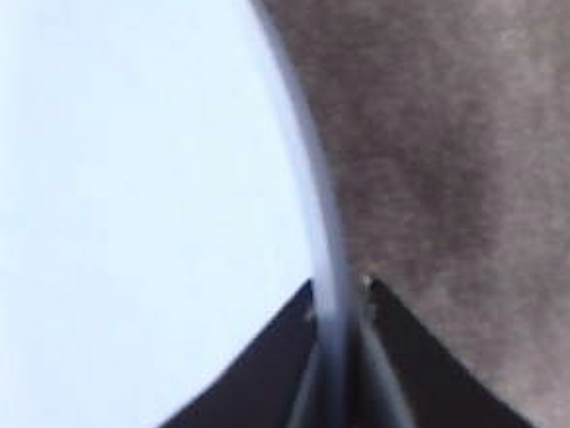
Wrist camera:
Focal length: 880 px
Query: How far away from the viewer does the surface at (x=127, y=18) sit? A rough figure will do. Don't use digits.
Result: Seventeen centimetres.
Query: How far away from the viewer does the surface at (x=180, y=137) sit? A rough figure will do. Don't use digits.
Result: Sixteen centimetres.
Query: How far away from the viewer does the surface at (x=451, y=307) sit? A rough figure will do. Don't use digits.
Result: Twenty centimetres.
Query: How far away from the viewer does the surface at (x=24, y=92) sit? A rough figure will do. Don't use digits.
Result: Nineteen centimetres.
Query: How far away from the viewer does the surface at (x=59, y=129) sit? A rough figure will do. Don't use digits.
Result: Nineteen centimetres.
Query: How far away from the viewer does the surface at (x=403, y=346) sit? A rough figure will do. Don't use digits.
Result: Eleven centimetres.
